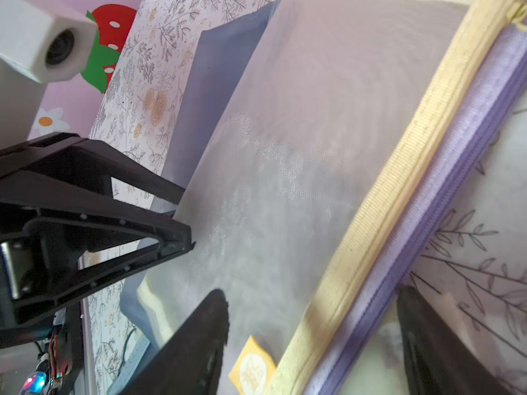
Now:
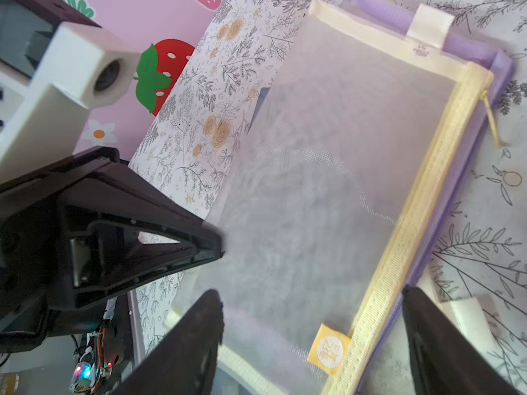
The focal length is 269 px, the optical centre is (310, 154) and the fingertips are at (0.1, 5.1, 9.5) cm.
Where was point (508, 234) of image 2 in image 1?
[478, 219]
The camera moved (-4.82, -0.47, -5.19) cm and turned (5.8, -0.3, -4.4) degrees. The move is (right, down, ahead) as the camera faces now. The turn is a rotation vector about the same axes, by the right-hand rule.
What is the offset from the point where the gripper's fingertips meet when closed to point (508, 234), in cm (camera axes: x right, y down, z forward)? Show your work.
Match in image 1: (478, 219)
Lens distortion: small
With the camera's turn undone = (478, 219) rotated by (-5.8, 0.3, 4.4) degrees = (479, 262)
Shift in x = 479 - 508 = -29 px
Pixels from centre = 479 - 310 = 169 px
Depth = (focal length · move right - pixels from centre · move ahead) / shift = (269 · (-4.82) - 169 · (-5.19)) / (-29) = (-1296.58 - (-877.11)) / (-29) = -419.47 / (-29) = 14.5 cm
Right of the camera ≈ 10.6 cm
Down from the camera ≈ 4.1 cm
Offset = (right, down, depth) - fingertips = (10.6, 4.1, 14.5) - (0.1, 5.1, 9.5) = (10.5, -1.0, 5.0) cm
Would the fingertips close on that exact spot? no
